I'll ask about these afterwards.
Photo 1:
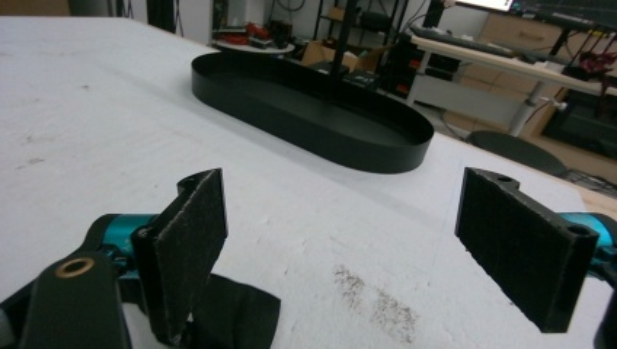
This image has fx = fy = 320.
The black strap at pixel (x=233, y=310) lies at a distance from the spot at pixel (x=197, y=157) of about 147 mm.
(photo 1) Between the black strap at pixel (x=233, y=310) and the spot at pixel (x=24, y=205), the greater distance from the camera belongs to the spot at pixel (x=24, y=205).
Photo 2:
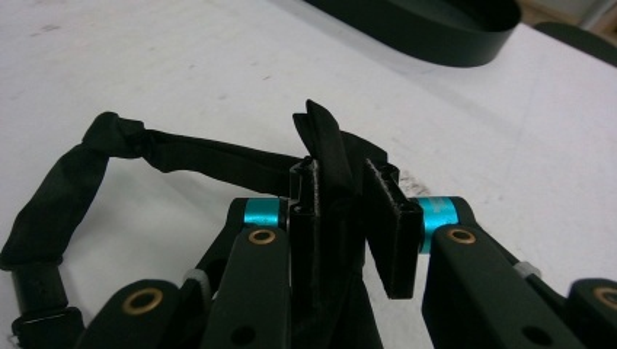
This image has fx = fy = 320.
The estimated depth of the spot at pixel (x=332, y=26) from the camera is 246 mm.
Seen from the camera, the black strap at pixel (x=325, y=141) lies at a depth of 116 mm.
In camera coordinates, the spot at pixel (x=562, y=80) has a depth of 268 mm.
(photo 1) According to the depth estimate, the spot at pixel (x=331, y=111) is 402 mm from the camera.
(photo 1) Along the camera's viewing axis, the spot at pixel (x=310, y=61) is 2643 mm out.
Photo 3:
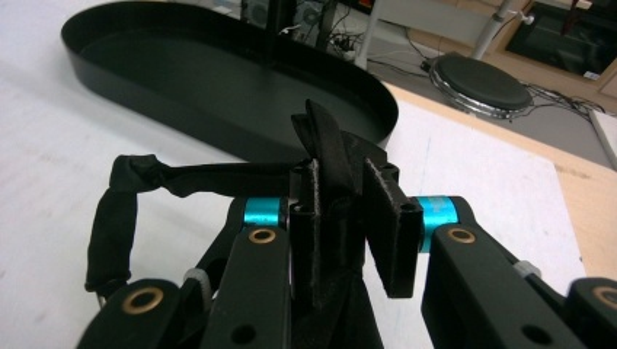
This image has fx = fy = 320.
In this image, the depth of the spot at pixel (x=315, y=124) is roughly 134 mm.
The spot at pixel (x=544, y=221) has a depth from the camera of 248 mm.
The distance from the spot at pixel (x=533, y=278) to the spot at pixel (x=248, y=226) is 64 mm.
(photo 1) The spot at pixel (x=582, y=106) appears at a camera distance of 1997 mm.
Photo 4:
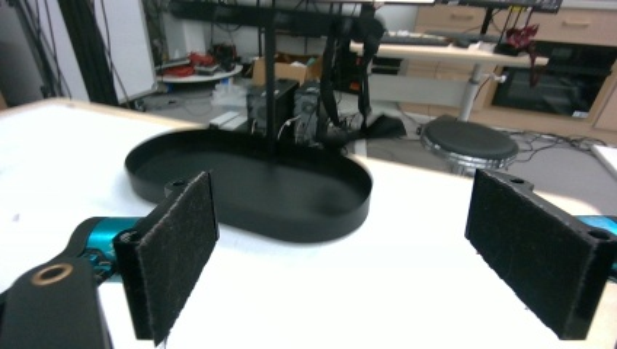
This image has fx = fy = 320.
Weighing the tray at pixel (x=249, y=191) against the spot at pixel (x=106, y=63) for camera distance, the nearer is the tray at pixel (x=249, y=191).
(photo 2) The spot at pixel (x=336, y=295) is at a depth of 84 mm.
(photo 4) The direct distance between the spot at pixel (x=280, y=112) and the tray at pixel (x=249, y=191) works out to 1314 mm.
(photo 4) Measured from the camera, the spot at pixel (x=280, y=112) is 1642 mm away.
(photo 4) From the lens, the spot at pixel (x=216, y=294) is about 248 mm away.
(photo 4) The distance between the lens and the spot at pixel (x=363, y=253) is 293 mm.
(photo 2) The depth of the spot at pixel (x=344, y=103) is 191 mm.
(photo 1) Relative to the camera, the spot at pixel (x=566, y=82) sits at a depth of 1178 mm.
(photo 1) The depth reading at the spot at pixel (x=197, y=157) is 256 mm.
